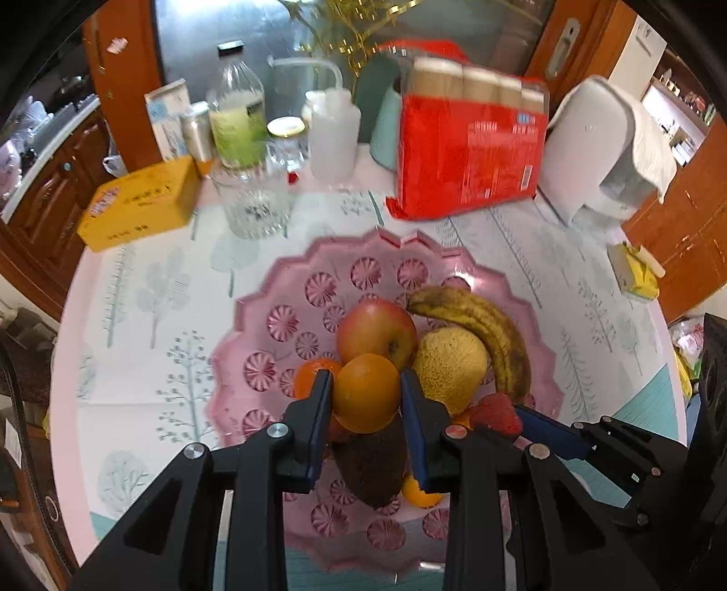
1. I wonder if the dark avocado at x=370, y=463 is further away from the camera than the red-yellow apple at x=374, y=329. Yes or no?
No.
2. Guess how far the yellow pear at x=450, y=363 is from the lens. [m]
Approx. 0.191 m.
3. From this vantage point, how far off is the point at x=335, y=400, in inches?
Approx. 4.5 in.
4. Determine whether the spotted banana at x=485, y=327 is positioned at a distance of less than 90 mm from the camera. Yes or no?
No.
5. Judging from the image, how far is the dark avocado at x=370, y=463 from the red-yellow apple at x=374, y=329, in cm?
Approx. 9.4 cm.
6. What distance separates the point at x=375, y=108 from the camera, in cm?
Approx. 36.7 cm.
